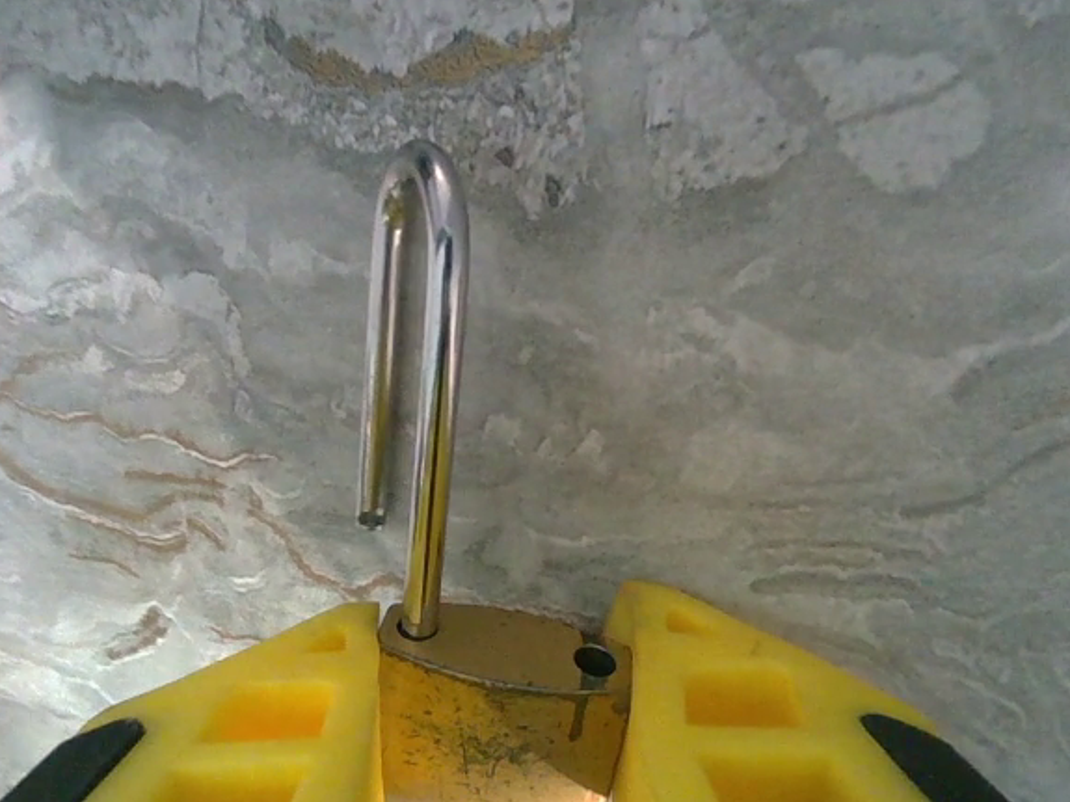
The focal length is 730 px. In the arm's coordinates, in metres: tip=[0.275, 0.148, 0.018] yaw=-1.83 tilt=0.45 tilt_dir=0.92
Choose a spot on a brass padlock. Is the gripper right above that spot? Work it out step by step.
Brass padlock: pixel (499, 717)
Spot straight below the gripper: (500, 638)
Offset right in the image ≈ 0.007 m
Offset up in the image ≈ 0.004 m
Image right, in the arm's axes = (cos(yaw), sin(yaw)) = (cos(-1.83), sin(-1.83)) = (-0.256, -0.967)
Image up, in the arm's axes = (-sin(yaw), cos(yaw)) = (0.967, -0.256)
Move = offset right × image right + offset up × image up = 0.007 × (-0.256, -0.967) + 0.004 × (0.967, -0.256) = (0.002, -0.008) m
New position = tip + move = (0.275, 0.148) + (0.002, -0.008) = (0.277, 0.140) m
Distance to move = √(0.002² + (-0.008)²) = 0.008 m
Lined up (within 0.02 m)? 0.008 < 0.02, so yes
